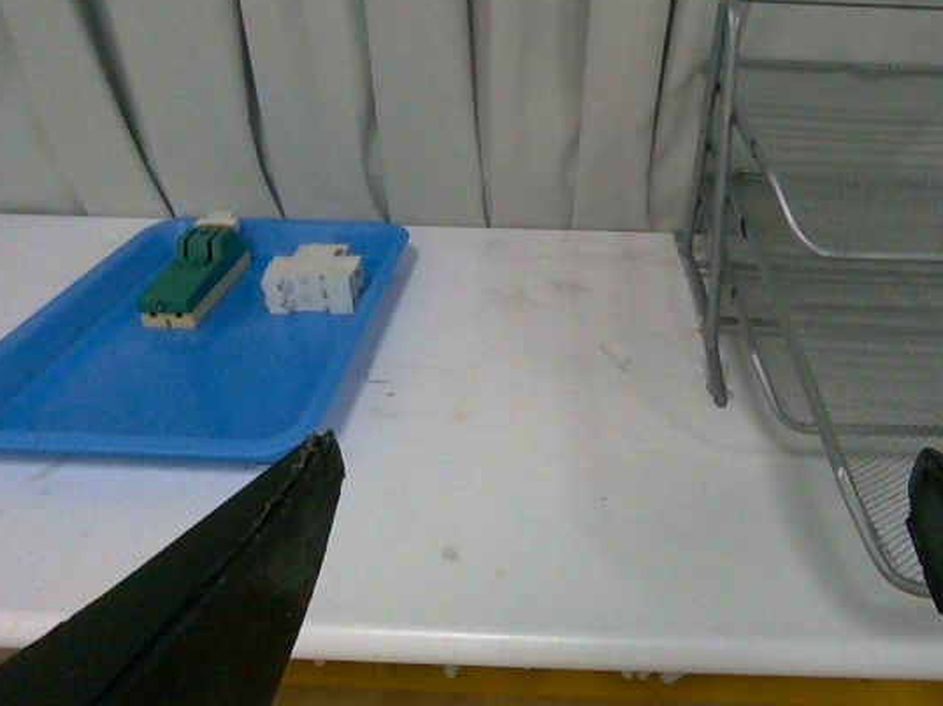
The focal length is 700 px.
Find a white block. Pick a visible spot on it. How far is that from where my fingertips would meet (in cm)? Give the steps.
Where the fingertips would meet: pixel (612, 442), depth ≈ 10.2 cm
White block: pixel (315, 280), depth ≈ 57.4 cm
Forward = object depth - fingertip depth = 57.4 - 10.2 = 47.2 cm
Right of the fingertips ≈ -20.2 cm
Down from the fingertips ≈ -3.4 cm
Straight-line distance = sqrt(forward^2 + right^2 + down^2) = sqrt(47.2^2 + (-20.2)^2 + (-3.4)^2) = 51.5 cm
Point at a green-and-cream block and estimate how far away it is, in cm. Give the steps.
Position in the image: (192, 269)
Edge pixels: (150, 327), (236, 226)
Apparent size = sqrt((236 - 150)^2 + (327 - 226)^2) = 133 px
True size ≈ 11.2 cm
Depth = focal length * true size / apparent size = 700 * 11.2 / 133 = 58.9 cm
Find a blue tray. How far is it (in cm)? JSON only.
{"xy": [97, 390], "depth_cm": 51.9}
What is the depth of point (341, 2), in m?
0.608
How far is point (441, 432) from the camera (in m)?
0.484
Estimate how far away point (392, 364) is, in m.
0.550
